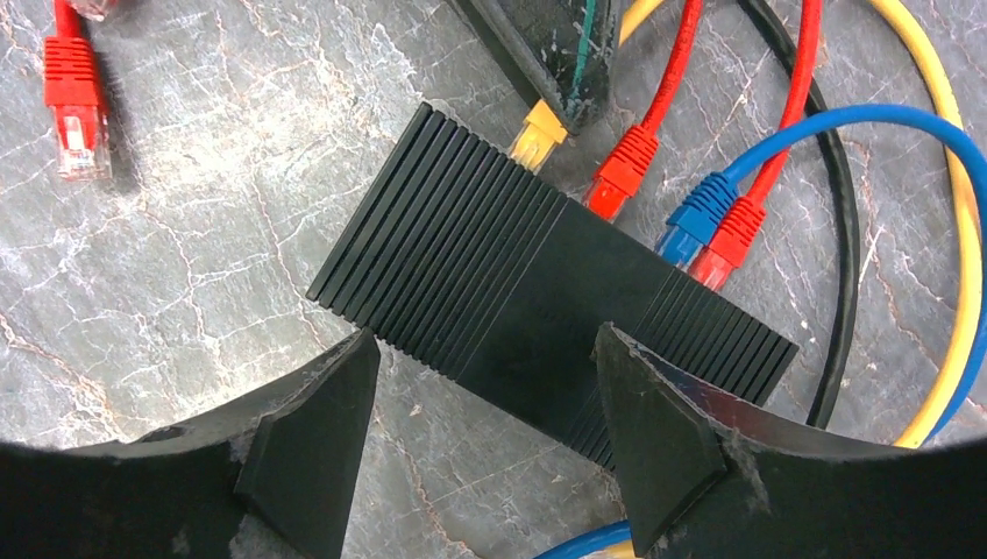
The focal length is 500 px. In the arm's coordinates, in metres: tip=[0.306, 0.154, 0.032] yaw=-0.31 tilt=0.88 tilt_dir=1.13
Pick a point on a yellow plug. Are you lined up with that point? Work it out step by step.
Yellow plug: pixel (542, 134)
Where the gripper would land if lowered straight down: (485, 337)
Gap right in the picture ~ 0.017 m
Gap up in the picture ~ 0.060 m
Picture right, in the arm's axes = (cos(yaw), sin(yaw)) = (cos(-0.31), sin(-0.31)) = (0.952, -0.305)
Picture up, in the arm's axes = (-sin(yaw), cos(yaw)) = (0.305, 0.952)
Move = gap right * picture right + gap up * picture up = 0.017 * (0.952, -0.305) + 0.060 * (0.305, 0.952) = (0.034, 0.052) m
Goal = tip + move = (0.306, 0.154) + (0.034, 0.052) = (0.340, 0.206) m
Distance to move = sqrt(0.034**2 + 0.052**2) = 0.062 m
Lined up (within 0.02 m)? 0.062 >= 0.02, so no
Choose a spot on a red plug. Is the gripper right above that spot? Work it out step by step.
Red plug: pixel (618, 177)
Where the gripper would land if lowered straight down: (485, 337)
Gap right in the picture ~ 0.042 m
Gap up in the picture ~ 0.049 m
Picture right, in the arm's axes = (cos(yaw), sin(yaw)) = (cos(-0.31), sin(-0.31)) = (0.952, -0.305)
Picture up, in the arm's axes = (-sin(yaw), cos(yaw)) = (0.305, 0.952)
Move = gap right * picture right + gap up * picture up = 0.042 * (0.952, -0.305) + 0.049 * (0.305, 0.952) = (0.055, 0.034) m
Goal = tip + move = (0.306, 0.154) + (0.055, 0.034) = (0.361, 0.188) m
Distance to move = sqrt(0.055**2 + 0.034**2) = 0.065 m
Lined up (within 0.02 m)? 0.065 >= 0.02, so no
